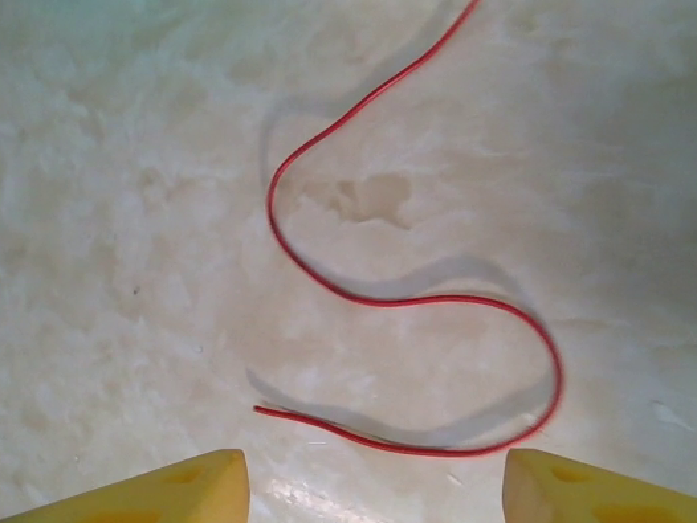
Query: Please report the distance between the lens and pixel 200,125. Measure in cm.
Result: 31.3 cm
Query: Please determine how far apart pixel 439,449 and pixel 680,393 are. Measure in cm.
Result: 10.2 cm
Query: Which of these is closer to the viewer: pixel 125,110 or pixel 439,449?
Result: pixel 439,449
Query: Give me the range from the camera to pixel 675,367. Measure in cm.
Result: 20.1 cm
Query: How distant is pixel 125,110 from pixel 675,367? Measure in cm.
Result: 33.5 cm
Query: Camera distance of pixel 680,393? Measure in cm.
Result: 19.9 cm
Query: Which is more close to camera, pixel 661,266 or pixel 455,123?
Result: pixel 661,266
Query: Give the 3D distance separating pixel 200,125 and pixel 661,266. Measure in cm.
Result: 25.4 cm
